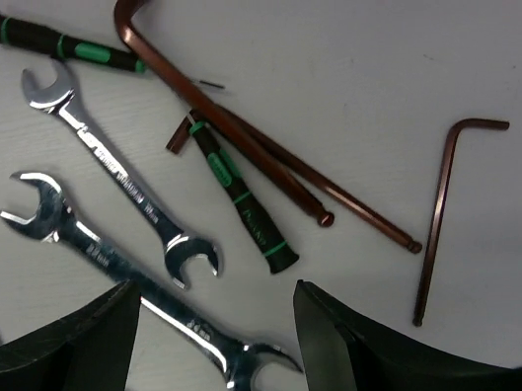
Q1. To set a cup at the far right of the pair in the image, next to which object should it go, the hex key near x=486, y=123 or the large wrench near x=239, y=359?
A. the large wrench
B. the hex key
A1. B.

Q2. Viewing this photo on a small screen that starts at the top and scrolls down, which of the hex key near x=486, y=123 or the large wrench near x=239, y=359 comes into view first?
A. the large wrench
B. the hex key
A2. B.

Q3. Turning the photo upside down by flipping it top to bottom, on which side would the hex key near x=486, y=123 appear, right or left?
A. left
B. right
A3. B.

